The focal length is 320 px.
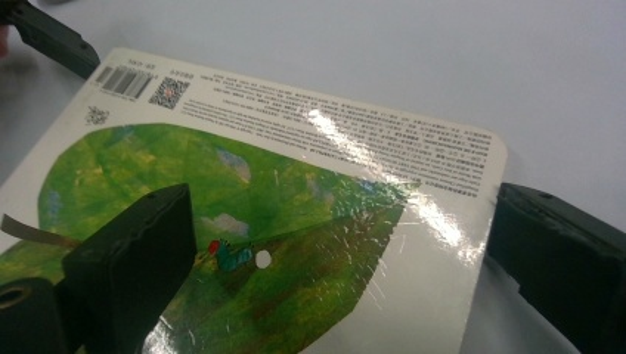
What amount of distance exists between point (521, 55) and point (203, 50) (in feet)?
0.48

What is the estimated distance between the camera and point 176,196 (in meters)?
0.08

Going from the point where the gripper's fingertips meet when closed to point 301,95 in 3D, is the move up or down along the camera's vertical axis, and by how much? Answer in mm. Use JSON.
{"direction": "up", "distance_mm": 40}

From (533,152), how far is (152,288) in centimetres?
12.1

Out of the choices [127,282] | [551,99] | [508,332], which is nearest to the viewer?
[127,282]

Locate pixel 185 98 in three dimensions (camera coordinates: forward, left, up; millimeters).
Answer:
(139, 55, 34)

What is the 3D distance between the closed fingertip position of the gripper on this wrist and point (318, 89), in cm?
5.3

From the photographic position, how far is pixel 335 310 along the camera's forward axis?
0.276ft

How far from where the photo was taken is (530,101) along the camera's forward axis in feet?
0.38

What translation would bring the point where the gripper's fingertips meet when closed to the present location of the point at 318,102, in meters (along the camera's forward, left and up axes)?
(0.014, 0.007, 0.036)

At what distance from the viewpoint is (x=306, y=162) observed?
10.3 centimetres

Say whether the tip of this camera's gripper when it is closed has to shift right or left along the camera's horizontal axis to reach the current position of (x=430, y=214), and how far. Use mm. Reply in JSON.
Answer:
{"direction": "right", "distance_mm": 24}

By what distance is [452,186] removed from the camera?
0.09 metres

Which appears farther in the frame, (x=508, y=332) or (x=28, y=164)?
(x=28, y=164)

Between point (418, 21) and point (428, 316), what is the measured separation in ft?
0.41

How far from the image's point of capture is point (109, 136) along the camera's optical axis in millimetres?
138

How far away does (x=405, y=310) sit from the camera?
0.08 m

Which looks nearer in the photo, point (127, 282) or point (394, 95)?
point (127, 282)

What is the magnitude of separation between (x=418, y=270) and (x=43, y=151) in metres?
0.16

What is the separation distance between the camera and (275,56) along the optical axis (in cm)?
15.4

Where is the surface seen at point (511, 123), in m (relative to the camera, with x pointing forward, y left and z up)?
(0.114, -0.071, 0.019)

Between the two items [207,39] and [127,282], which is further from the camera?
[207,39]

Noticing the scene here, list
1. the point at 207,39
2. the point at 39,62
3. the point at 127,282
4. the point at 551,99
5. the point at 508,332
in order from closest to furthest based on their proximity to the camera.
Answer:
1. the point at 127,282
2. the point at 508,332
3. the point at 551,99
4. the point at 207,39
5. the point at 39,62

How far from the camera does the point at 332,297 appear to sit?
0.09m

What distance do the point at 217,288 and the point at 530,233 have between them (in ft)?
0.27

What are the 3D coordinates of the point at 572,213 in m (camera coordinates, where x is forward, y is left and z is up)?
(0.070, -0.057, -0.008)

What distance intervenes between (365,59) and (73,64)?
0.478ft
